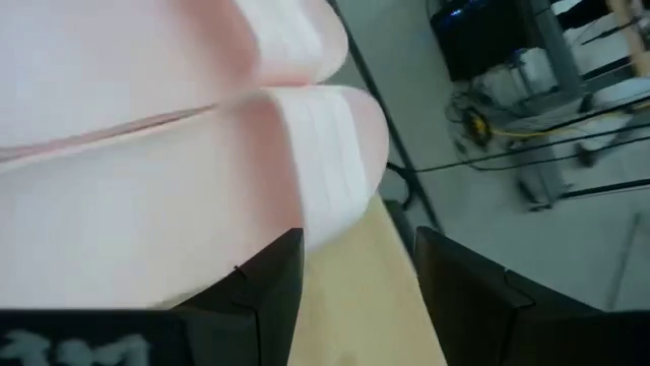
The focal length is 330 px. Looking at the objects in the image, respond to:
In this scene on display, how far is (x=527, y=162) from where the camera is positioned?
7.757ft

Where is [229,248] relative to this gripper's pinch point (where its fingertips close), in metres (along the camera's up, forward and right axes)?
(-0.017, 0.075, -0.065)

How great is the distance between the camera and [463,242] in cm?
187.5

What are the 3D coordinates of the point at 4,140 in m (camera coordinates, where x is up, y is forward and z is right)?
(0.018, 0.135, -0.133)

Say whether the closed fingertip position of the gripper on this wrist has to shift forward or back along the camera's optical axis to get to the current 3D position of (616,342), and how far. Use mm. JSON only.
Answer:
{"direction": "back", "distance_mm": 70}

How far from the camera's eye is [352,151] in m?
0.230

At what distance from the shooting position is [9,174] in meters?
0.133

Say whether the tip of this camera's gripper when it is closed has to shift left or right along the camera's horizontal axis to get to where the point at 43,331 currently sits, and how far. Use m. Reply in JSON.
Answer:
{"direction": "left", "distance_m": 0.041}

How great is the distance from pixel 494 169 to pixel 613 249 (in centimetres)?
211.5

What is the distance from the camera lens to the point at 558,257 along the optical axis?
99.25 inches

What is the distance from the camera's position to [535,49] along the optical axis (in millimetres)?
1919

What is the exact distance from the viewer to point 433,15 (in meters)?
2.195

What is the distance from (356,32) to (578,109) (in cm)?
152.6

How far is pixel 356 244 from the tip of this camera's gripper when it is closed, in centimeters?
17.2

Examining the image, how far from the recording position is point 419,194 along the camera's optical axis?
5.687 feet

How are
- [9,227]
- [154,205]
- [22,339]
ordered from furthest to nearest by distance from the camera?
[154,205]
[9,227]
[22,339]

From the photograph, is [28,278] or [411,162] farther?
[411,162]

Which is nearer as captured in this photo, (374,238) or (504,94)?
(374,238)

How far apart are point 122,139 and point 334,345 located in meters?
0.198

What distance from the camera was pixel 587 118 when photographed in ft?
6.910

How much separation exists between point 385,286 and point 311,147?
15.8 cm

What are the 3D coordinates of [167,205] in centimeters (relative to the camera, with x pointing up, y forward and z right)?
(-1.1, 17.1, -8.3)

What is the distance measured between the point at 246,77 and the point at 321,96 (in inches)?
1.95

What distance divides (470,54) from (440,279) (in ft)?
7.658

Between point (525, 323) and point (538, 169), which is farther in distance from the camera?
point (538, 169)

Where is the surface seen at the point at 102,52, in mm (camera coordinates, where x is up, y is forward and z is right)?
(68, 166, -114)

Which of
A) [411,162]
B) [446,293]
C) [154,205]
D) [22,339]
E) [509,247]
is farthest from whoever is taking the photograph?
[509,247]
